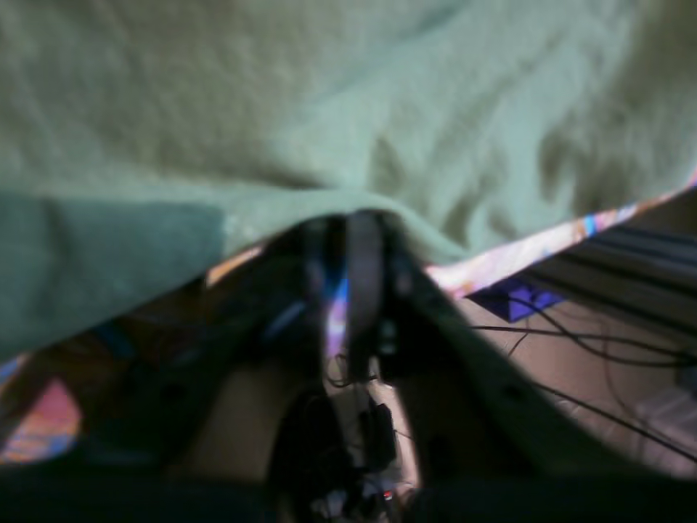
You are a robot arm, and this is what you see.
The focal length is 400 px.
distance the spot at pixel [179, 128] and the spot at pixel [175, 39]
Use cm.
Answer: Around 1.9 centimeters.
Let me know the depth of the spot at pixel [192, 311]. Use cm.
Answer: I'd estimate 10.2 centimeters.
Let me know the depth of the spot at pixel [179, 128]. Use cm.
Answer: 9.3 centimeters from the camera.
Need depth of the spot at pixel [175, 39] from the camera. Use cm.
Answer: 8.7 centimeters or so.
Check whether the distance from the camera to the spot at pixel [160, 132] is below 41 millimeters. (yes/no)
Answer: no
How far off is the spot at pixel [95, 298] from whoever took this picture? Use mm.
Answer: Close to 92 millimeters.
